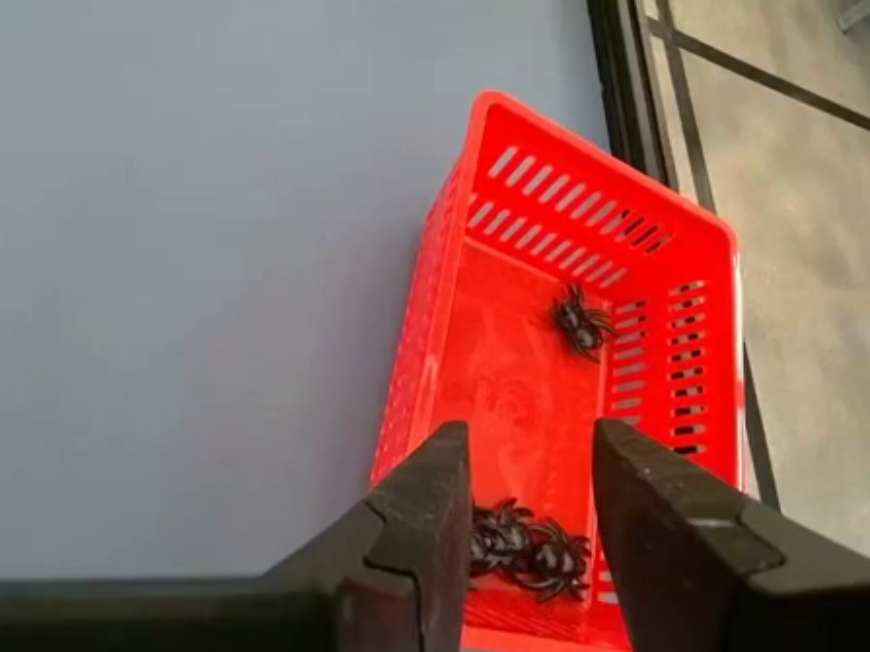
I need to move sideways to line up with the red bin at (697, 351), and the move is three inches to the right.
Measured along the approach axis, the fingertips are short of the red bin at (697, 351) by five inches.
